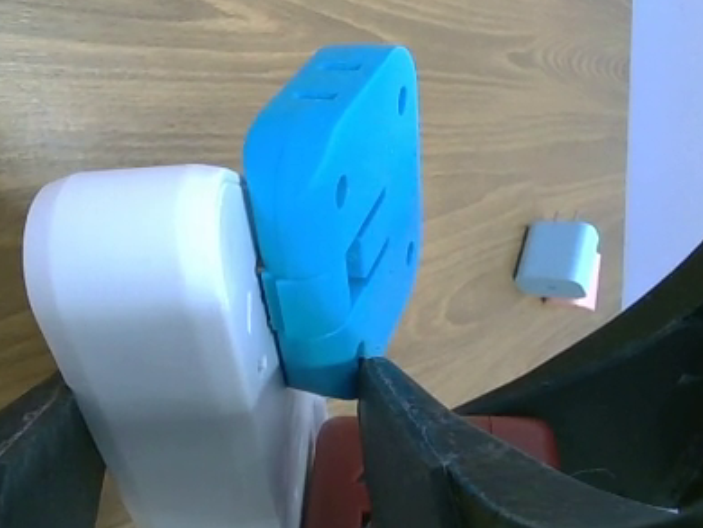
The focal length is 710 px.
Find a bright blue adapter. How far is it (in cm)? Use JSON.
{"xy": [332, 146], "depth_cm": 12.2}
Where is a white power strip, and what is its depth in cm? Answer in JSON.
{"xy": [143, 287], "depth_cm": 10.9}
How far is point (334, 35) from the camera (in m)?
0.291
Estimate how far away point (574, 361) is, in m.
0.171
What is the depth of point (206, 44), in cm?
23.7
